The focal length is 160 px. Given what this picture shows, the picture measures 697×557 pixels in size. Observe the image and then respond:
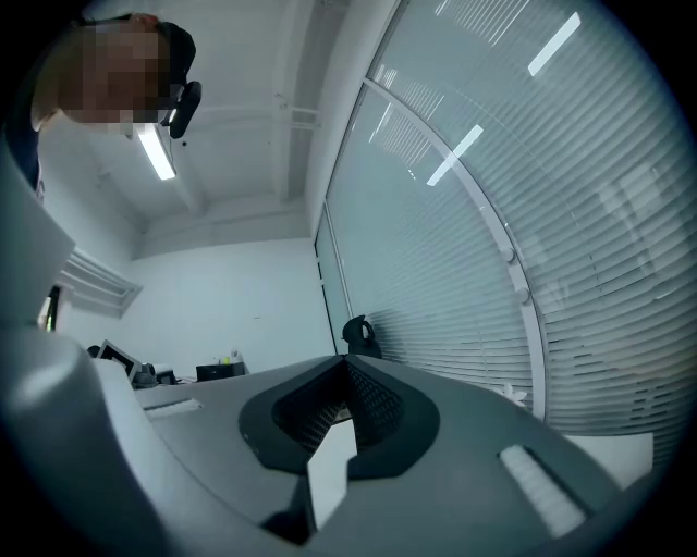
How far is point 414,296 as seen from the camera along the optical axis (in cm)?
65.1

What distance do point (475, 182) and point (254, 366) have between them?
2.41 meters

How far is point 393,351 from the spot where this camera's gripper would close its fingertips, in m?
0.84

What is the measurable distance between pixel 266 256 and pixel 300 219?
0.91 metres

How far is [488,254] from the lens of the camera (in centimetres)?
35.9

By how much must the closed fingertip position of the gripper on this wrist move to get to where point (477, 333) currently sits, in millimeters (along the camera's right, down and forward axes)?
(394, 118, 295)

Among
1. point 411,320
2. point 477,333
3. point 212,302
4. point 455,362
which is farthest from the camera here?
point 212,302

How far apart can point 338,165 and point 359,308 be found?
45.72 inches

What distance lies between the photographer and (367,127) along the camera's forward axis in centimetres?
74.8

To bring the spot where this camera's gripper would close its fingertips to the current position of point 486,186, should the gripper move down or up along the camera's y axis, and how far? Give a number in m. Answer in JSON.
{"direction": "up", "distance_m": 0.289}

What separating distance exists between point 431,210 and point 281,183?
2549mm

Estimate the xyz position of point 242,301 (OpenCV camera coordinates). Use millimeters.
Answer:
(-1363, 330, 1897)

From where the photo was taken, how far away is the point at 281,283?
2.14m

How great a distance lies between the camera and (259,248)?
2198 mm

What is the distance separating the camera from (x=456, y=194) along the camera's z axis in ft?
1.35

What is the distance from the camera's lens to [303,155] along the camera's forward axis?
2116 millimetres

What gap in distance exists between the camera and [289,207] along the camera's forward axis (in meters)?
2.68

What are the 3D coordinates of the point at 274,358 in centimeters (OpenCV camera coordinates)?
(-89.9, 101.3, 180.6)

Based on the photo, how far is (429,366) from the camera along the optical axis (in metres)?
0.59

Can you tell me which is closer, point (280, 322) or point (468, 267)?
point (468, 267)

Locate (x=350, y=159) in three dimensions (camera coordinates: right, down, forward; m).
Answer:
(0.015, -0.820, 1.008)

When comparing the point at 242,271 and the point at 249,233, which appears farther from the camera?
the point at 249,233

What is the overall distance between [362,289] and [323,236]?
3.349 feet

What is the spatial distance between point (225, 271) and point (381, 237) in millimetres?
2155

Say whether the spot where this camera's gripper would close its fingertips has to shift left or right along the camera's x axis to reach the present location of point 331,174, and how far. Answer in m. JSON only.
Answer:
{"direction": "left", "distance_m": 0.139}

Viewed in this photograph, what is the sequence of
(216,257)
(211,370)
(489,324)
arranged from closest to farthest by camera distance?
(489,324) → (211,370) → (216,257)
